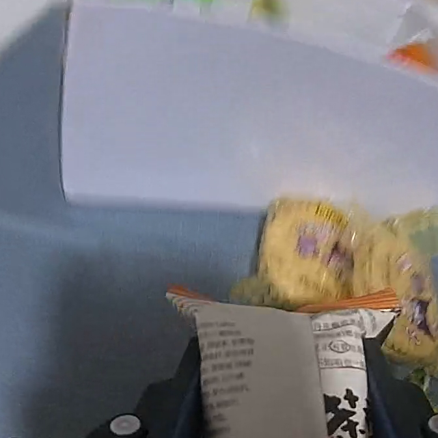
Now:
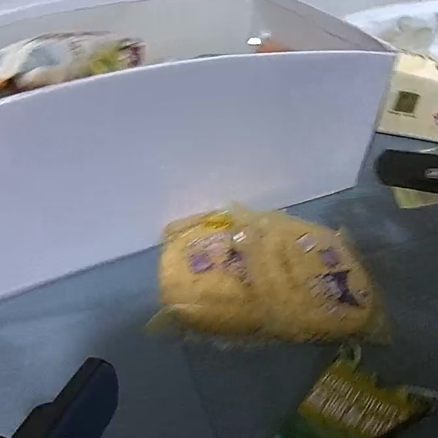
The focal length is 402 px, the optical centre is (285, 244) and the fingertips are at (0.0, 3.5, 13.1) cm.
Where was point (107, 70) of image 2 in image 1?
[269, 25]
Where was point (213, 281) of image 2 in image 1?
[312, 268]
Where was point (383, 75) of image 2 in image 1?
out of view
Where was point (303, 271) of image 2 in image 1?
[398, 289]
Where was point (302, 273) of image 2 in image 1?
[397, 290]
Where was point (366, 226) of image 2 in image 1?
out of view
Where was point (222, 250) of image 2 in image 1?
[329, 243]
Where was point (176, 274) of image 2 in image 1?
[280, 249]
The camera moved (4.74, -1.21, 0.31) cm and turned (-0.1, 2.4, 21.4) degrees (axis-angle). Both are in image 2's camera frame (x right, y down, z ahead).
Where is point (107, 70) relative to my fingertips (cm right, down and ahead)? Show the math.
Match in image 1: (269, 25)
Lens distortion: too large to triangulate
Depth by eye ≈ 21.2 cm
Right of the camera ≈ -10.9 cm
Down from the camera ≈ -10.7 cm
From the fingertips = (right, down, depth) - fingertips = (-10.9, -10.7, 21.2) - (0.0, 3.5, 13.1) = (-10.9, -14.2, 8.1) cm
If I closed now, would that point be between the fingertips? no
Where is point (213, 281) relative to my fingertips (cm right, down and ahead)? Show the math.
Match in image 1: (312, 268)
Lens distortion: small
Corrected for the turn = (312, 268) rotated by (0.1, -2.4, -21.4) degrees = (302, 259)
Disparity in x = 302 - 213 = 89 px
Pixels from centre = 302 - 285 = 17 px
Depth = (focal length × move right - pixels from centre × move ahead) / disparity = (402 × 4.74 - 17 × 0.31) / 89 = (1905.48 - 5.27) / 89 = 1900.21 / 89 = 21.4 cm
Right of the camera = (x - centre x) × depth / focal length = (213 - 285) × 21.4 / 402 = -3.8 cm
Down from the camera = (y - centre y) × depth / focal length = (281 - 244) × 21.4 / 402 = 2.0 cm
From the fingertips = (right, down, depth) - fingertips = (-3.8, 2.0, 21.4) - (0.0, 3.5, 13.1) = (-3.8, -1.5, 8.3) cm
If I closed now, would that point be between the fingertips? no
